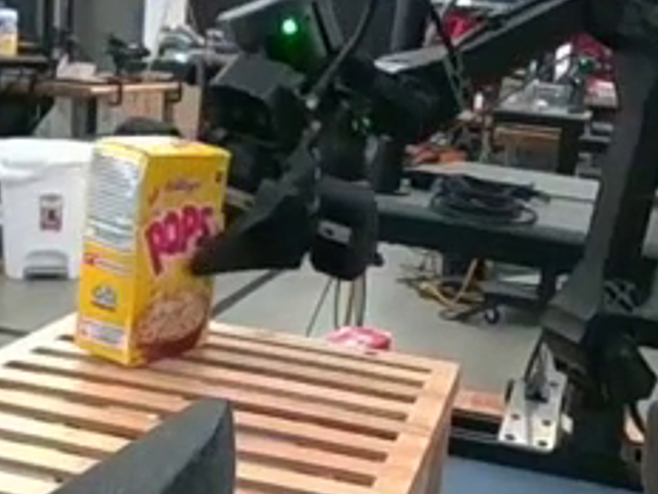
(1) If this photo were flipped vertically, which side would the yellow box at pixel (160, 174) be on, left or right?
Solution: left
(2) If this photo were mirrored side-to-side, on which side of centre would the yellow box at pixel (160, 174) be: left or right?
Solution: right
